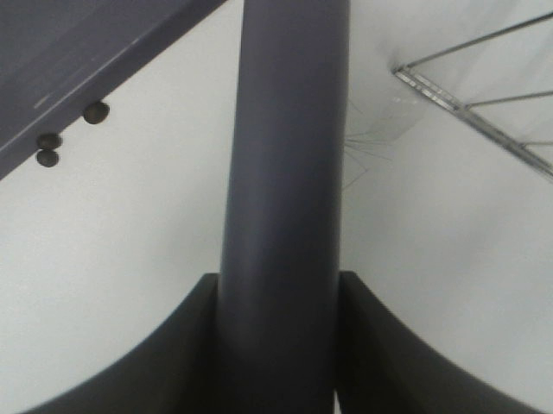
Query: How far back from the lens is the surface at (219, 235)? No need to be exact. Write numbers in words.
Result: Twenty-three centimetres.
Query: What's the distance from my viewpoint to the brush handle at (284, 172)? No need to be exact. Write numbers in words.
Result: Ten centimetres.
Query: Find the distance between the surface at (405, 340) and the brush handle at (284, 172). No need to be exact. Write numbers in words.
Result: Four centimetres.
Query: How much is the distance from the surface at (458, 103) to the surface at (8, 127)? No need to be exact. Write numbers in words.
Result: Twenty-three centimetres.
